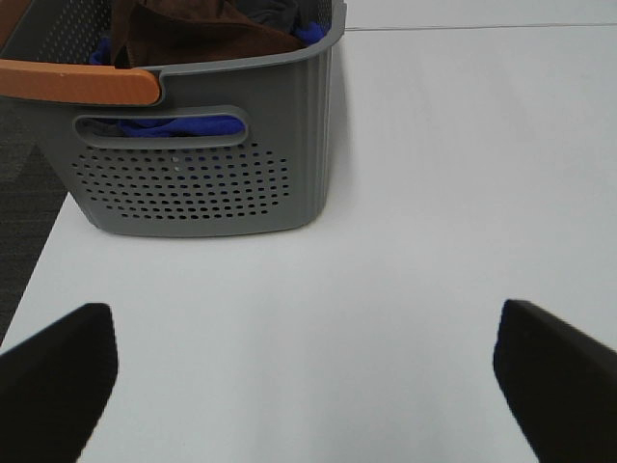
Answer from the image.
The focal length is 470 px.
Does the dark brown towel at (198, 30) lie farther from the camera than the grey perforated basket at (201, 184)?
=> Yes.
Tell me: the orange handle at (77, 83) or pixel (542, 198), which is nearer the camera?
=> The orange handle at (77, 83).
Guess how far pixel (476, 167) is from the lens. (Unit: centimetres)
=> 51.0 centimetres.
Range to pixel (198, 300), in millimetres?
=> 417 millimetres.
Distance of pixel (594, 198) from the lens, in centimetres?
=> 47.5 centimetres.
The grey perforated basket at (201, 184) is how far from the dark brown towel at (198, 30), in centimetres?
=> 17.7 centimetres.
